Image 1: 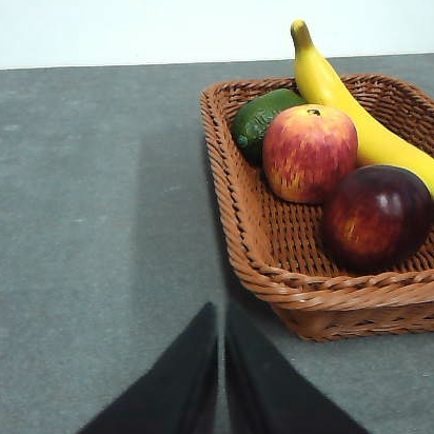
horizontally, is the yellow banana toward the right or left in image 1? right
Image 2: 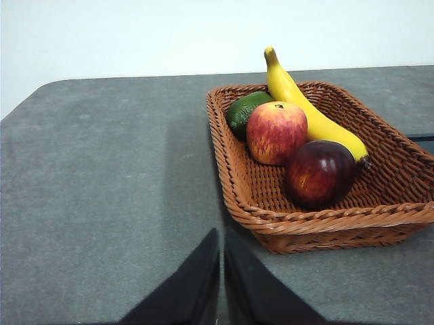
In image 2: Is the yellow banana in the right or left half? right
